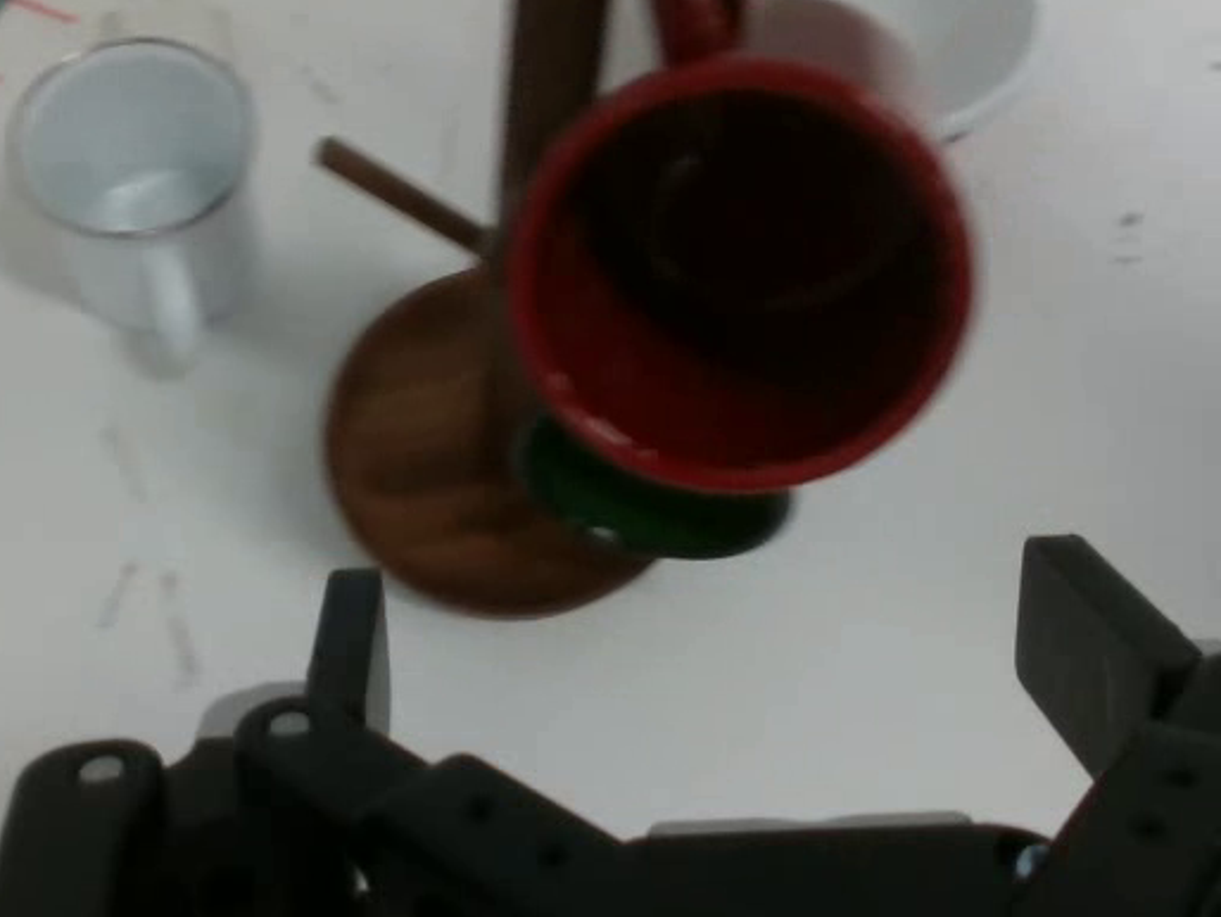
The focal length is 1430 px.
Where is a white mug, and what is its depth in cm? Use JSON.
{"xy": [131, 143], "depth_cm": 57.0}
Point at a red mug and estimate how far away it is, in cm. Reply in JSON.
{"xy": [742, 255], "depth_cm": 39.9}
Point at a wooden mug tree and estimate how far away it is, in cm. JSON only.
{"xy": [431, 405], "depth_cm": 54.7}
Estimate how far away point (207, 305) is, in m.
0.55
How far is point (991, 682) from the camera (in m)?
0.53
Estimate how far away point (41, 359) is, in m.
0.56
